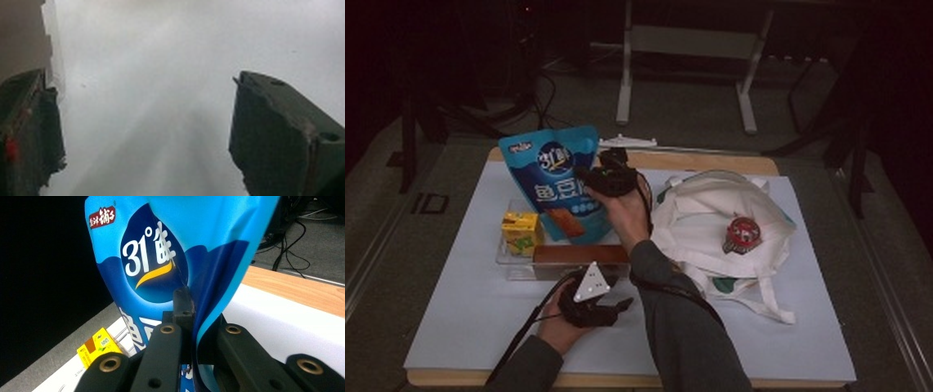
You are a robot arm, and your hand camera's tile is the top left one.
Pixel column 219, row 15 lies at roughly 17.7 cm from the camera.
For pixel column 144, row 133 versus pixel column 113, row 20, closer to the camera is pixel column 144, row 133.
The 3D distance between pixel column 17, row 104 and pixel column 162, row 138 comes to 7.0 cm.
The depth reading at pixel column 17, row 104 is 7.2 cm.
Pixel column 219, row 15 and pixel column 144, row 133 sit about 7.0 cm from each other.
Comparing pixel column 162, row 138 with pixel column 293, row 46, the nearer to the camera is pixel column 162, row 138.
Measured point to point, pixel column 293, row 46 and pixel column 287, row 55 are 0.6 cm apart.
